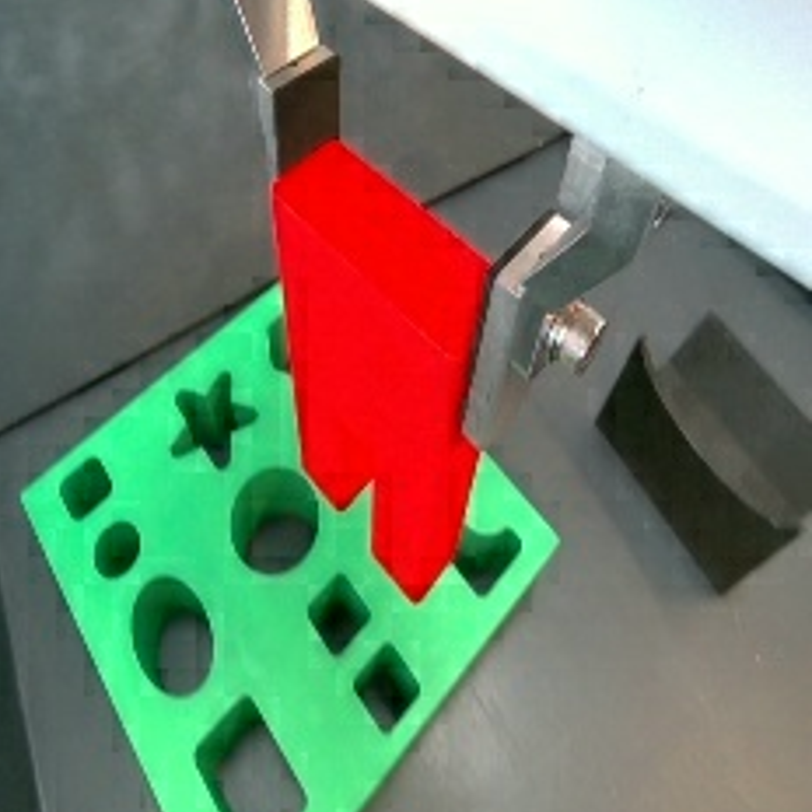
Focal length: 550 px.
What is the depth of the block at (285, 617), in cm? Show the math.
Actual size ≈ 24.0 cm
Endpoints: (79, 448), (423, 730)
Apparent size = sqrt((423 - 79)^2 + (730 - 448)^2) = 445 px
Depth = focal length * actual size / apparent size = 550 * 24.0 / 445 = 29.7 cm
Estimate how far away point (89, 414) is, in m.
0.411
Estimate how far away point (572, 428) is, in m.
0.410
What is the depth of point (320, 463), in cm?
21.6
